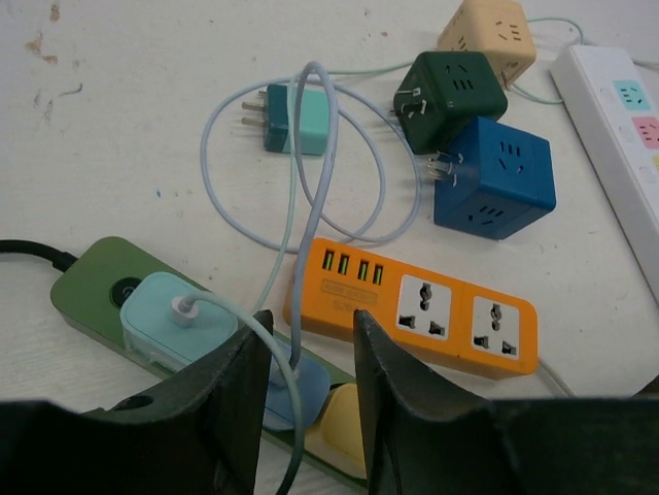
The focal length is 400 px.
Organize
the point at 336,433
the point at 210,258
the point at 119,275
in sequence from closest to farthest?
1. the point at 336,433
2. the point at 119,275
3. the point at 210,258

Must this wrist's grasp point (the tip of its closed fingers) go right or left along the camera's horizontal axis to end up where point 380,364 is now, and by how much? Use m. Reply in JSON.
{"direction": "right", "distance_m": 0.018}

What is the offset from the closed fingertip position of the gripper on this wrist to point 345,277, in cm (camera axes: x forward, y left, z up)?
(8.2, -1.3, 0.9)

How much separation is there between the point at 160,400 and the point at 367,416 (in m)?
0.057

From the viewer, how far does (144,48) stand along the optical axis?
11.15 inches

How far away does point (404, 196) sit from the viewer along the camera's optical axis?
302 mm

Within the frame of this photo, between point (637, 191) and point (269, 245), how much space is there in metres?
0.315

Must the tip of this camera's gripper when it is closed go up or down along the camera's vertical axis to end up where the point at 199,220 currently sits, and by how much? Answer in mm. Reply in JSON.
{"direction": "up", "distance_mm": 44}

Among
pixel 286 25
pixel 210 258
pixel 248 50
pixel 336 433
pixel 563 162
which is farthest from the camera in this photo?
pixel 563 162

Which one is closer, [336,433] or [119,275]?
[336,433]

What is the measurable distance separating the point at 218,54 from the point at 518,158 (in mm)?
230

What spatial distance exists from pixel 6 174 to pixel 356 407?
234 millimetres

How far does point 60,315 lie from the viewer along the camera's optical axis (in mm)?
210

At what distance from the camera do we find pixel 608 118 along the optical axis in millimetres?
359

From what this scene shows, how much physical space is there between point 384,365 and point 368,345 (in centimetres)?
1.6

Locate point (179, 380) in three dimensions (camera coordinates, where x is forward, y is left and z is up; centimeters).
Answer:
(8.6, 3.4, -2.8)

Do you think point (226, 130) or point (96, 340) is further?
point (226, 130)

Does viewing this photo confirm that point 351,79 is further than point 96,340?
Yes

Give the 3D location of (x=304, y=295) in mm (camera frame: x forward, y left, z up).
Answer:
(220, 17, -24)

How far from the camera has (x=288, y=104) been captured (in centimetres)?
26.5

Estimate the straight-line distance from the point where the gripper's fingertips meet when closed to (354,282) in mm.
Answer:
86

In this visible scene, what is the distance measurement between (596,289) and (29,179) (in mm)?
407

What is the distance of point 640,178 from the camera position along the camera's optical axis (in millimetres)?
341

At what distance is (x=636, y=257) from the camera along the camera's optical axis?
1.138 ft

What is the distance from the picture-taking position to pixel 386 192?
0.299 m

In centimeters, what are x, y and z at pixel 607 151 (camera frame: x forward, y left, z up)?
(36.0, -24.5, 9.0)

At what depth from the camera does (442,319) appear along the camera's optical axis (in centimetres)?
23.8
